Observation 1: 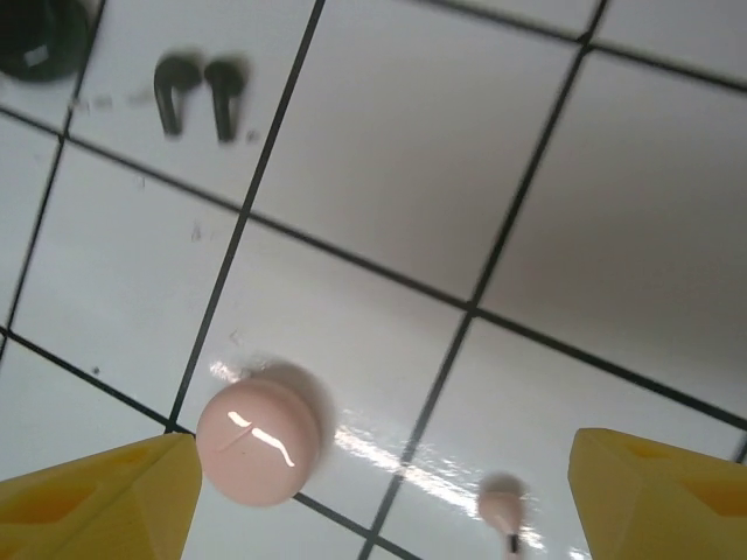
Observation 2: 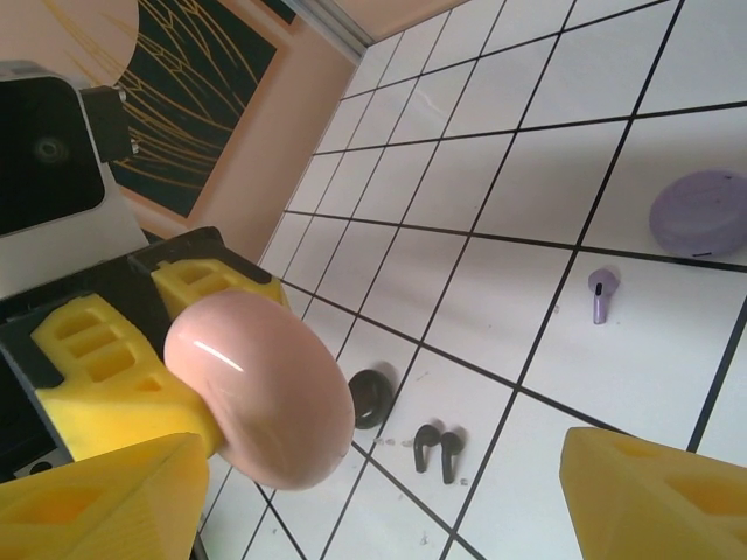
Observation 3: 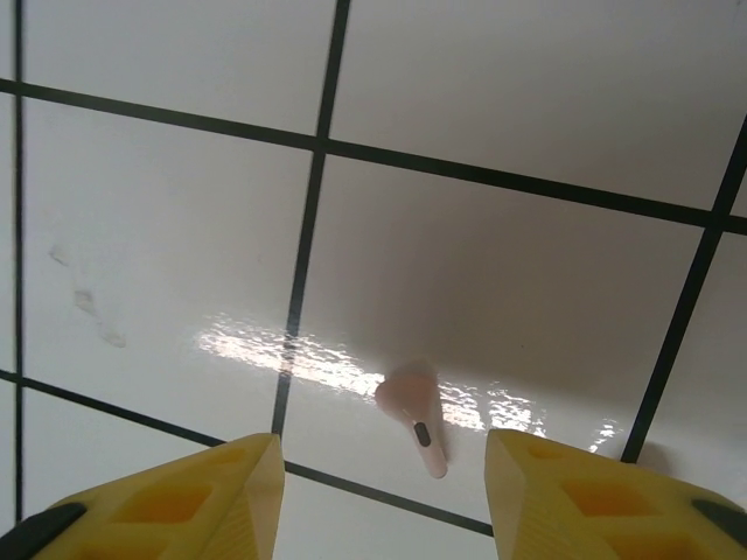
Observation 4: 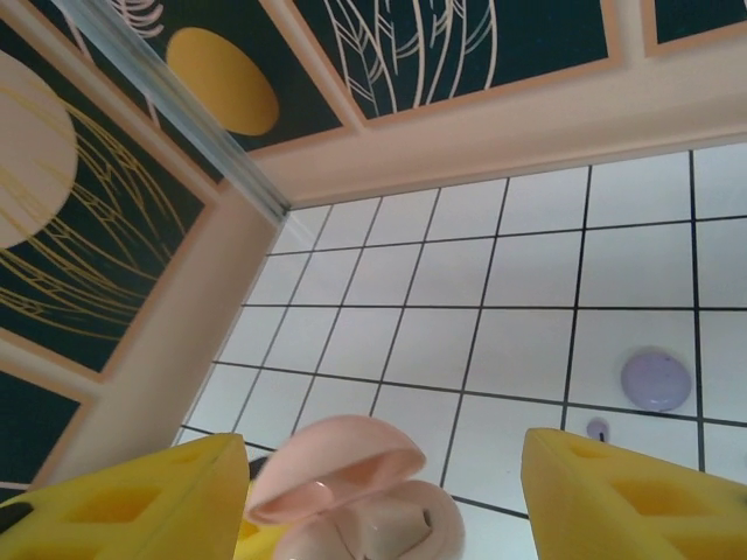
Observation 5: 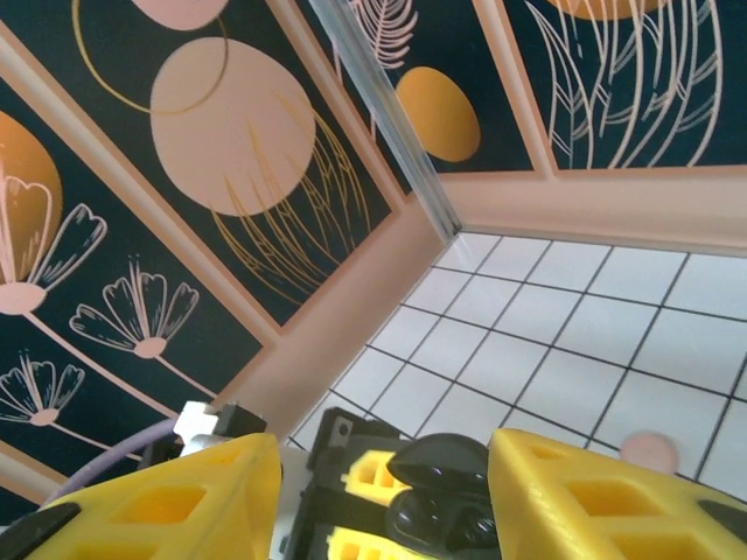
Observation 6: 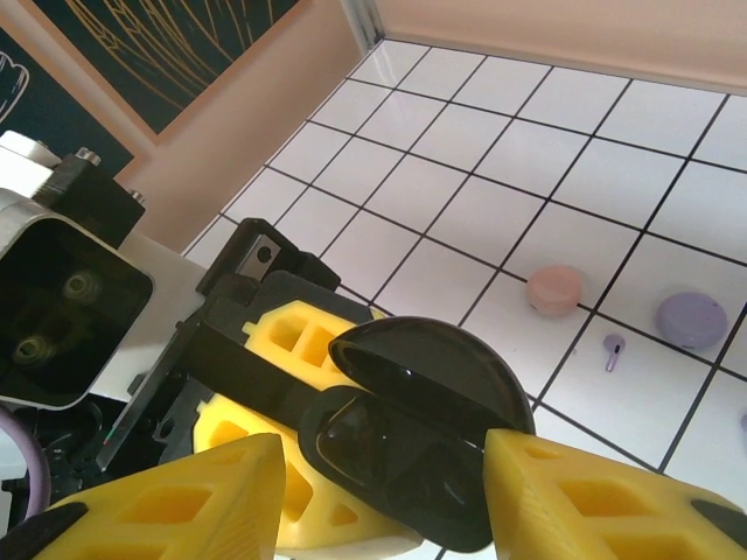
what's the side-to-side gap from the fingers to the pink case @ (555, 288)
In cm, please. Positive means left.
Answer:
-16.6
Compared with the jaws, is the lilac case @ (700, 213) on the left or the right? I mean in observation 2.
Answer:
right
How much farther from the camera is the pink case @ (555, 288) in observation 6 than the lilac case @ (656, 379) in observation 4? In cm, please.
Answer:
6.0
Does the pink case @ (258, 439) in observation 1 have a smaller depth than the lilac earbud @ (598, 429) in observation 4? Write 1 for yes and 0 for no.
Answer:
1
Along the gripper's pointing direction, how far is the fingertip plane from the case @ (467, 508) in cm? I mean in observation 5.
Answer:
4.1
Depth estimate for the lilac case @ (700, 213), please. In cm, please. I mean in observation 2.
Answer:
23.6
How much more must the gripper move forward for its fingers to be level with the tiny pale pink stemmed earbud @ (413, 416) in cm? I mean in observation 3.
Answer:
3.5
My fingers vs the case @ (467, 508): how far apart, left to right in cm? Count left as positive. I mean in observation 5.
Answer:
-3.1
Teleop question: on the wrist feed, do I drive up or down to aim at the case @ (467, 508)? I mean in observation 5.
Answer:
down
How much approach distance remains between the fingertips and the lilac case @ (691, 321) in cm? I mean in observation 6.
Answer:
25.7
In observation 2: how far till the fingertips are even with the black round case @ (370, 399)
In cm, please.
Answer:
22.1
